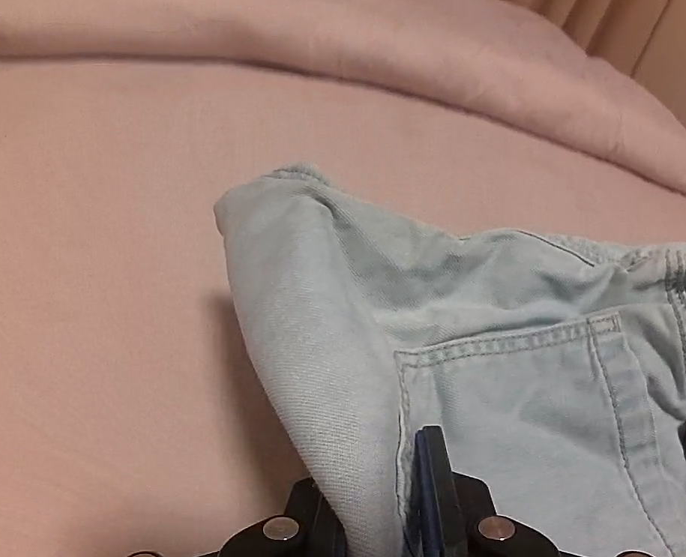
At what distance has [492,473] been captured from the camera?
0.384 feet

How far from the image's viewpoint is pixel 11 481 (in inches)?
5.13

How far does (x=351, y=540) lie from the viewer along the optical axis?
0.254 feet

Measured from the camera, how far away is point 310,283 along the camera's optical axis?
121mm

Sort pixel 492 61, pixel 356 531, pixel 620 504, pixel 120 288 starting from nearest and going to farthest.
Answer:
pixel 356 531
pixel 620 504
pixel 120 288
pixel 492 61

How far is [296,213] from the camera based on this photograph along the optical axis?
0.460 ft

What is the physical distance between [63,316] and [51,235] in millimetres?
65

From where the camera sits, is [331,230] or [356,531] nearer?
[356,531]

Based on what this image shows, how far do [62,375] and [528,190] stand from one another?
15.89 inches

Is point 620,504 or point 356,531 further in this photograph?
point 620,504

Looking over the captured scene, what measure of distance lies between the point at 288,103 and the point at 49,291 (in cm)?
28.8

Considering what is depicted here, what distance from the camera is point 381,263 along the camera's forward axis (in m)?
0.147

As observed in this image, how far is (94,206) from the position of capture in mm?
253

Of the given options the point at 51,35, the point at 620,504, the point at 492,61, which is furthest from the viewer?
the point at 492,61

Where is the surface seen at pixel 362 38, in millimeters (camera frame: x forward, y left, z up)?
(461, -15, 264)

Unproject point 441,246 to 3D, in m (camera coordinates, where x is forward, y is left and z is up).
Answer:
(0.154, -0.033, 0.011)

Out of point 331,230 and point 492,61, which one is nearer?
point 331,230

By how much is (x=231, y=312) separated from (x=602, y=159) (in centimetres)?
57.8

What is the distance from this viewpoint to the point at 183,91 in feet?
1.281

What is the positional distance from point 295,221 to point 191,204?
16.2 cm

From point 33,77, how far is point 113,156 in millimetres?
209

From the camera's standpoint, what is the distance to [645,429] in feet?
0.407

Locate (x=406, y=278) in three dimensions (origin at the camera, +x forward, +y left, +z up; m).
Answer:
(0.149, -0.020, 0.000)
